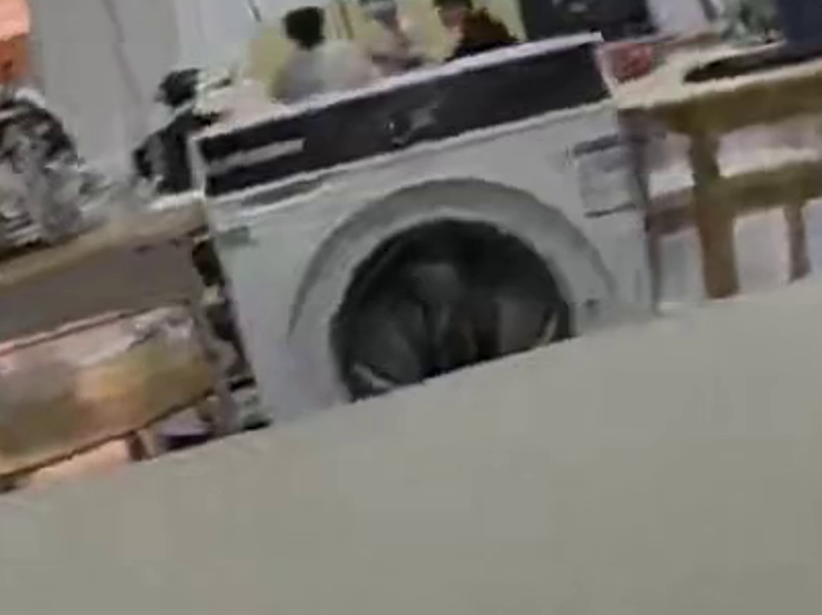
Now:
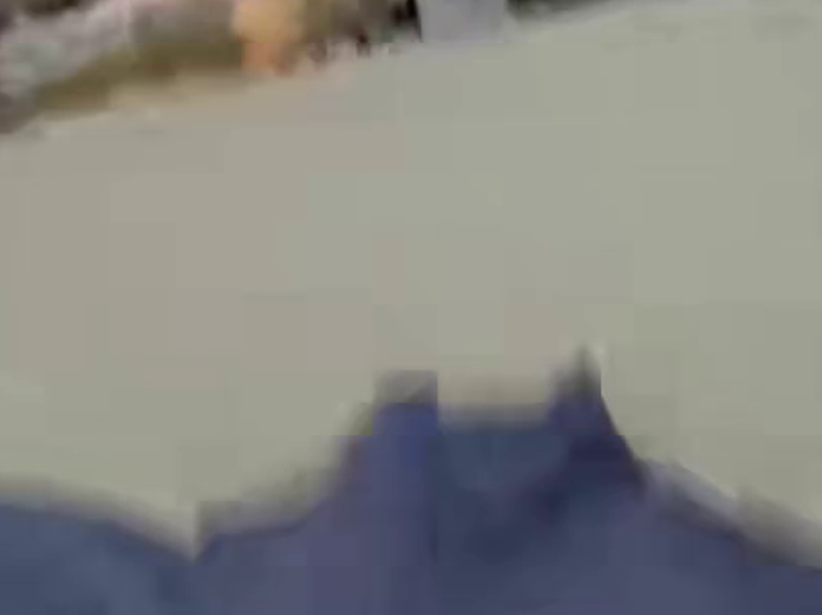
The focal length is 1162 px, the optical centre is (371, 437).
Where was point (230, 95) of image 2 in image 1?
[93, 475]
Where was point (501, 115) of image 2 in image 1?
[344, 503]
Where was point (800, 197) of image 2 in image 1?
[597, 566]
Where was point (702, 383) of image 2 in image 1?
out of view
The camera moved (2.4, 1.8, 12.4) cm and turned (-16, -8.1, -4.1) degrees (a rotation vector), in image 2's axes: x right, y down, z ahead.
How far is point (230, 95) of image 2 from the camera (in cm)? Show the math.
Same point in image 1: (93, 475)
Lens distortion: too large to triangulate
Depth by eye: about 100.0 cm
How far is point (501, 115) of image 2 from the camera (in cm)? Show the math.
Same point in image 1: (344, 503)
Lens distortion: too large to triangulate
Depth by eye: about 73.7 cm
